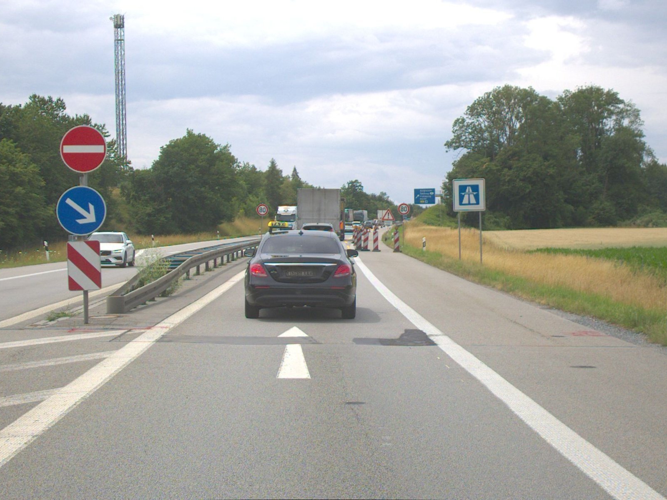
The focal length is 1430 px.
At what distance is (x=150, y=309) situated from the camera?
2595 centimetres

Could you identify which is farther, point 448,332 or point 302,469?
point 448,332

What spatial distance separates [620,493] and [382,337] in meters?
11.7

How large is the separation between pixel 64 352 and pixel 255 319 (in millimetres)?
6855

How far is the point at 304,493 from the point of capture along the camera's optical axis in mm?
8284

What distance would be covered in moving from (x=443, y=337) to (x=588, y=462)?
10.8 meters

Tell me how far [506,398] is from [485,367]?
9.87 feet

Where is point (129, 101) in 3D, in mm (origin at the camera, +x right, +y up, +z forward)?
(-3212, 2324, 22493)

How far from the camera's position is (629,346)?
63.8 ft

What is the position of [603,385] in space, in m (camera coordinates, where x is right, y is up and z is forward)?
(2.70, -1.34, 14.34)

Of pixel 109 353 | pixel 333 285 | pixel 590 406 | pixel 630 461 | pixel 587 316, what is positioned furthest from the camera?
pixel 587 316

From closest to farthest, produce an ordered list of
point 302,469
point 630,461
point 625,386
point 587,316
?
point 302,469
point 630,461
point 625,386
point 587,316

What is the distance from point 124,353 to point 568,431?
755 centimetres

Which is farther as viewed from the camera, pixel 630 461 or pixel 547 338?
pixel 547 338

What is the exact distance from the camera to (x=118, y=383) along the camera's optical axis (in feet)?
45.7

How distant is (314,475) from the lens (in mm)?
8903

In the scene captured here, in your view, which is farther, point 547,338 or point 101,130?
point 101,130

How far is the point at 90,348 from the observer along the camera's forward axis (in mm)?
17693

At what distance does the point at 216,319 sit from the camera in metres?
23.6

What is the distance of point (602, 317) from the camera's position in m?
25.1

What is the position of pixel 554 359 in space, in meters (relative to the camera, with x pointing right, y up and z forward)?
(2.65, -1.30, 17.18)

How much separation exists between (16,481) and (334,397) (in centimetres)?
492

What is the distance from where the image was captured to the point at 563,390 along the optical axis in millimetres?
13878
